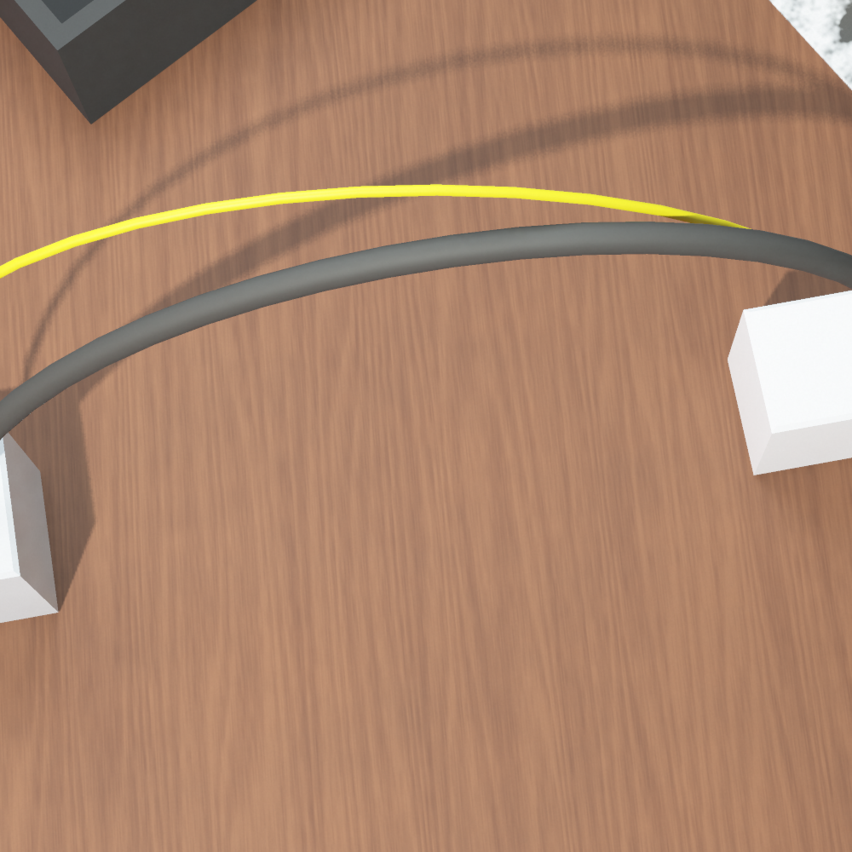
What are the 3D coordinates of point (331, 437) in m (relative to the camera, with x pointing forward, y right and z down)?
(0.921, -0.041, 0.005)

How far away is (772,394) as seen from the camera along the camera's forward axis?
33.36 inches

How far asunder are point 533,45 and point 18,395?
0.318 m

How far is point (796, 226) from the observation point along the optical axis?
940 mm

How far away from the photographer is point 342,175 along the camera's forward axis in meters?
0.954

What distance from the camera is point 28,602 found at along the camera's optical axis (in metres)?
0.876

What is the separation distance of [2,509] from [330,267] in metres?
0.204

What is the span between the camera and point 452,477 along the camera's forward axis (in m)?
0.914

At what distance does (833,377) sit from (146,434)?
29.4 centimetres

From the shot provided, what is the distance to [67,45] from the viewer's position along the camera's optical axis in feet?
2.937

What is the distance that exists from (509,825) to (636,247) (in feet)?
0.934

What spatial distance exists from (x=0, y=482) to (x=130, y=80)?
0.215 m

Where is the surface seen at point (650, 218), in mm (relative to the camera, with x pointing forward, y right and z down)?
(943, 99, -91)

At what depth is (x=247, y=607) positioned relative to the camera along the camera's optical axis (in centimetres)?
90.2

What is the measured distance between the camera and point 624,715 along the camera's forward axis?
884 millimetres

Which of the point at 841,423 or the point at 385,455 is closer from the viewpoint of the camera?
the point at 841,423

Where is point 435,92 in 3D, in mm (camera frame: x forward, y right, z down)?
(964, 4, -150)

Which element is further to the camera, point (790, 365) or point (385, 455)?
point (385, 455)

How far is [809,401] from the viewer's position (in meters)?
0.846

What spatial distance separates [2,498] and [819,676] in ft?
1.116
